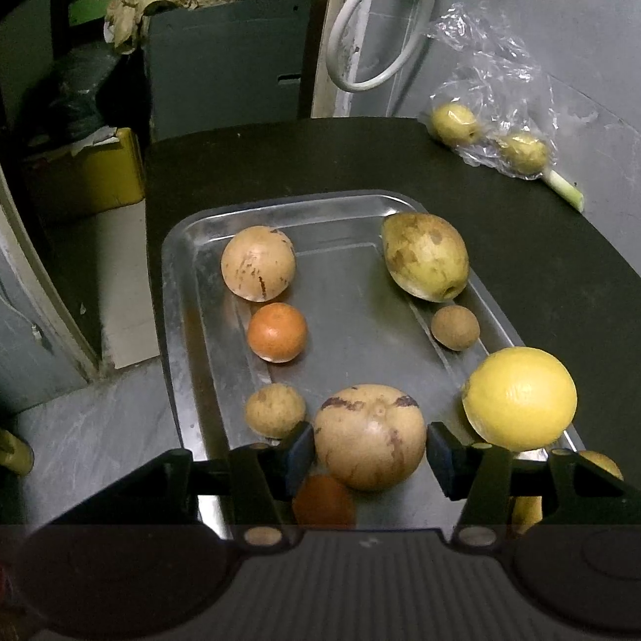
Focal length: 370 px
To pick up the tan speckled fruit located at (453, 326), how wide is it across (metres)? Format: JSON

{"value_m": 0.027}

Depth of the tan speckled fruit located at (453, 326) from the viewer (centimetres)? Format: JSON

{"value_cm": 21.7}

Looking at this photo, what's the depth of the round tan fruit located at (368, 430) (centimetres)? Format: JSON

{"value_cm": 14.6}

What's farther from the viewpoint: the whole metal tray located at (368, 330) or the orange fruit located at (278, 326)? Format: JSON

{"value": "whole metal tray"}

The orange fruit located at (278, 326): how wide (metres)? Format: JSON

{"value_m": 0.033}

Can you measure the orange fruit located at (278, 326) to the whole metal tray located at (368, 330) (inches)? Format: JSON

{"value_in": 2.5}

